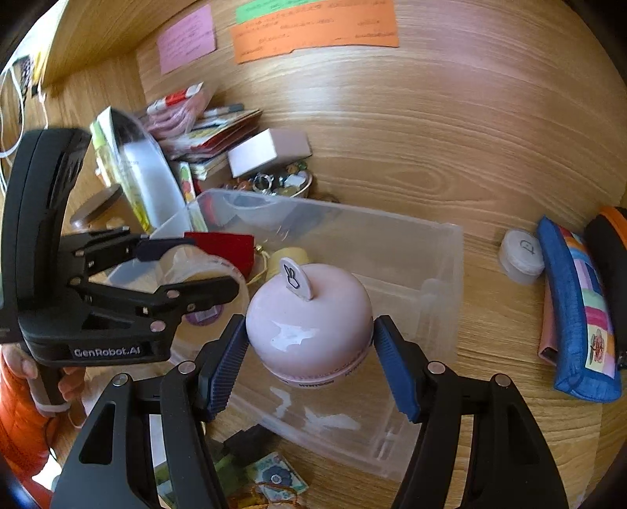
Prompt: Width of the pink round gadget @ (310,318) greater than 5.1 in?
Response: No.

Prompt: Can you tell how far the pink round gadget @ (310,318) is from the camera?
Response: Around 3.6 in.

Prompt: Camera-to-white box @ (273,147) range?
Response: Around 8.9 in.

